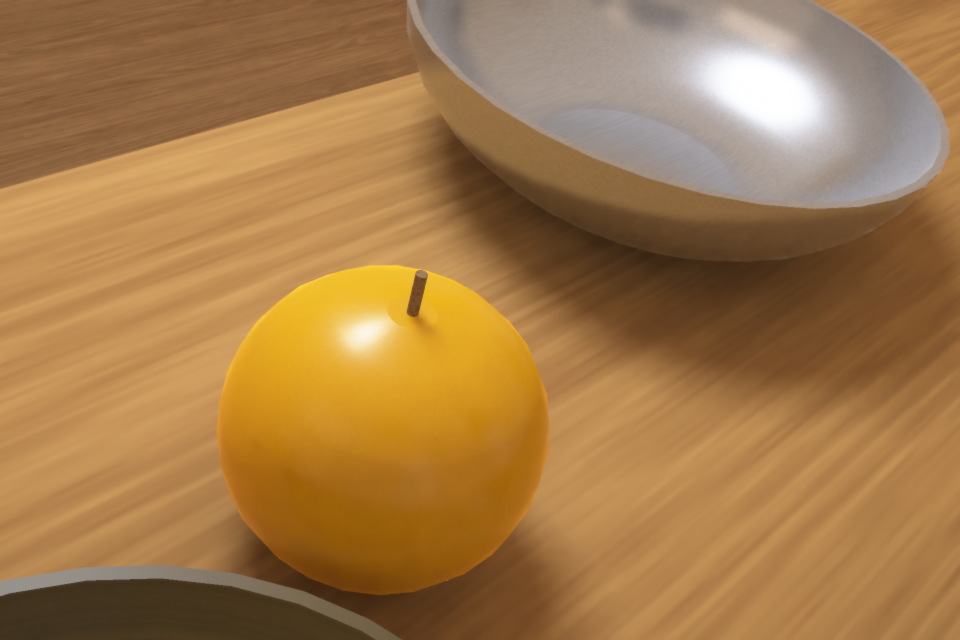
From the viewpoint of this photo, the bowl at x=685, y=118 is 17.9 in away.
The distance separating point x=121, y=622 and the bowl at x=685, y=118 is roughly 12.8 in.
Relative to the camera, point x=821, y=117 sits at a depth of 17.4 in.
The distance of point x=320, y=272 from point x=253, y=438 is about 4.9 in.
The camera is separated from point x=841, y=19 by 17.5 in.
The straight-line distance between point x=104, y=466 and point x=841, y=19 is 13.1 in.
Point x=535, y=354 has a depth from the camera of 12.9 in.
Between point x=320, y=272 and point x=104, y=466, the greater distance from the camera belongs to point x=320, y=272.
